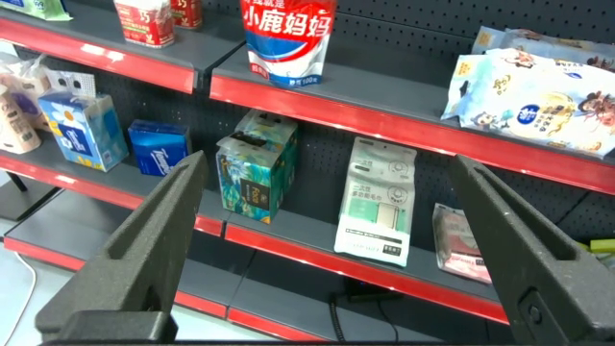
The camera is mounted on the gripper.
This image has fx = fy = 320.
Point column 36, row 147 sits 88.6 cm from the camera.
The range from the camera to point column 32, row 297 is 103.8 cm.
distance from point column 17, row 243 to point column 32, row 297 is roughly 18.6 cm
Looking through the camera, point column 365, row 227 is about 76.2 cm away.
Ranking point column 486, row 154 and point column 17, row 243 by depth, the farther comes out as point column 17, row 243.
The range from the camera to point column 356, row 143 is 87.2 cm.
